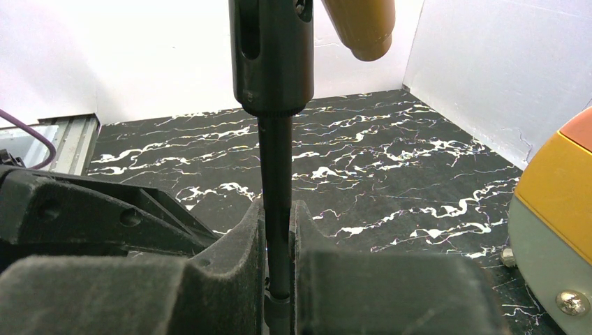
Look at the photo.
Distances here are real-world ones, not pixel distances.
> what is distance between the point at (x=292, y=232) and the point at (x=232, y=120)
54.1 cm.
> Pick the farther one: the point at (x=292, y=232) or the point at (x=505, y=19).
The point at (x=505, y=19).
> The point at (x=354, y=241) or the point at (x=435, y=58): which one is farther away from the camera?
The point at (x=435, y=58).
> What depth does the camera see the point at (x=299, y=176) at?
48.6 cm.
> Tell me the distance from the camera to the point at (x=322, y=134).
58.8 cm.
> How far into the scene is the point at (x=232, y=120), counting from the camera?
61.3 cm.
